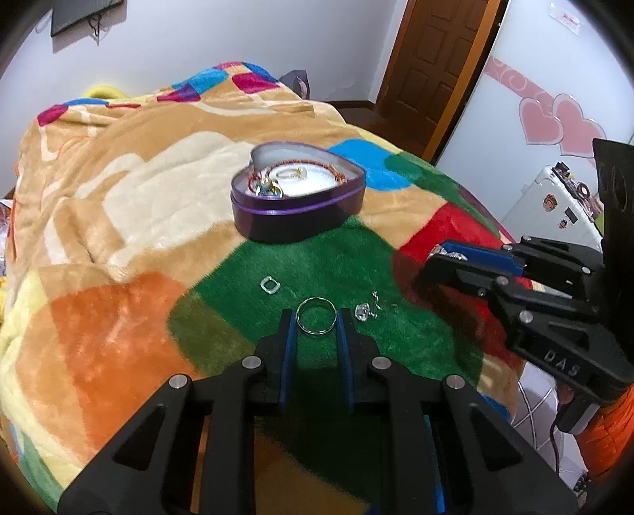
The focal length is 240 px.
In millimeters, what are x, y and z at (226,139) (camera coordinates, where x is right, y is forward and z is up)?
(-105, 245, 133)

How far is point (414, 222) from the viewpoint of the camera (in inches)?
7.44

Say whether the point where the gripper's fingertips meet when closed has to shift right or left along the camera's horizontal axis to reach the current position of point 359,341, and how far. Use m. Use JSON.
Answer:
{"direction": "right", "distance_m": 0.017}

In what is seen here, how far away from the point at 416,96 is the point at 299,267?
6.458ft

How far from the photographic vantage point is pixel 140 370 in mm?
77

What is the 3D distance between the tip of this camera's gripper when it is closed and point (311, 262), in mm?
40

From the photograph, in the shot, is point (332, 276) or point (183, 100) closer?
point (332, 276)

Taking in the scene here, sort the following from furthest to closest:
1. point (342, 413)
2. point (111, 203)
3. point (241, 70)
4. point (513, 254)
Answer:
point (241, 70), point (111, 203), point (513, 254), point (342, 413)

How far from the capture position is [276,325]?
0.130 metres

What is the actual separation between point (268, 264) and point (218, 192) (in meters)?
0.092

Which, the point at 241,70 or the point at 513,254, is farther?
the point at 241,70

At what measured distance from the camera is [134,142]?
19.9cm

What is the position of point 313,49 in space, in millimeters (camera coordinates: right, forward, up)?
(-28, 1182, 1359)

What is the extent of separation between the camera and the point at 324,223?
16.8 cm

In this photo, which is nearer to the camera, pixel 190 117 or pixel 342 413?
pixel 342 413

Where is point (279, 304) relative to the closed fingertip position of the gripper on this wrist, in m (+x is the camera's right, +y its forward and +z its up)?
(-0.022, 0.007, 0.007)

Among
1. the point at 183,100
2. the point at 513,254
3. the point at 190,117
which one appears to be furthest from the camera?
the point at 183,100

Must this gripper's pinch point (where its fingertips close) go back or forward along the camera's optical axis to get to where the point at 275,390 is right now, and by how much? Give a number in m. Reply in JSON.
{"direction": "back", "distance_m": 0.060}

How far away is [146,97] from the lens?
452 mm

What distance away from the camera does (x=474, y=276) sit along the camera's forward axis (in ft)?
0.363

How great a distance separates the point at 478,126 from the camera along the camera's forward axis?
0.800m

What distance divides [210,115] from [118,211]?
172mm

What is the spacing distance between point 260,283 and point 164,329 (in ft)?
0.209

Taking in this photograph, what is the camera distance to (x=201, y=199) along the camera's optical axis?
18.6 centimetres

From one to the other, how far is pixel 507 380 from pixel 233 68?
830 millimetres

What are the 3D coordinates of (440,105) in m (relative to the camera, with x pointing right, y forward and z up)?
(0.892, 1.360, 1.083)

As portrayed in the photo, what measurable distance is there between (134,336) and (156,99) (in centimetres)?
68.8
